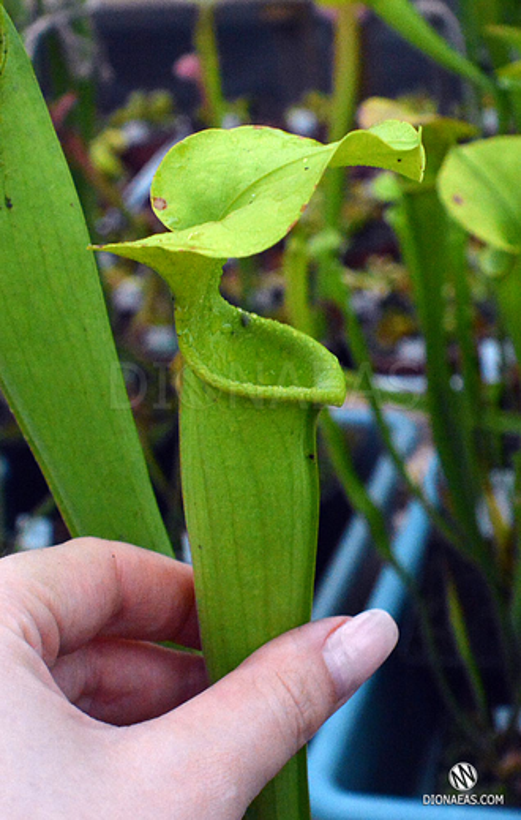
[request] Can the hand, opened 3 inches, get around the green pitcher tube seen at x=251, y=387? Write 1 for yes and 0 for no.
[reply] 1
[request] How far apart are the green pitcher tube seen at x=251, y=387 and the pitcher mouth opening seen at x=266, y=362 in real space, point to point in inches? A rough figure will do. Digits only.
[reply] 1
